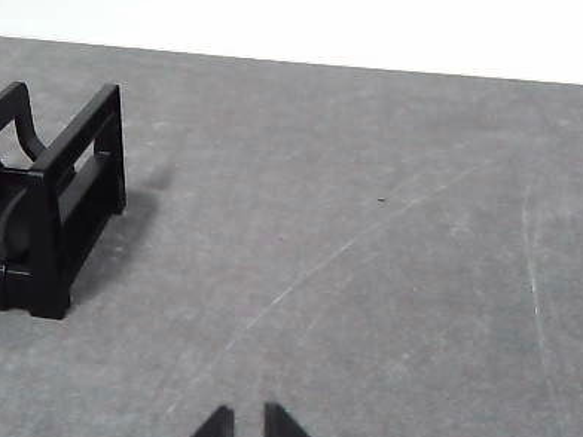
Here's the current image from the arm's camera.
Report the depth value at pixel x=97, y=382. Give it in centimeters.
Around 28.3 cm.
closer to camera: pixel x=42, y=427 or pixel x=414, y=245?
Pixel x=42, y=427.
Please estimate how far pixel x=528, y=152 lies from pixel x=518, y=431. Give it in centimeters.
Around 31.1 cm.
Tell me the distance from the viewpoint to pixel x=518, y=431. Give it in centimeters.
Around 28.3 cm.
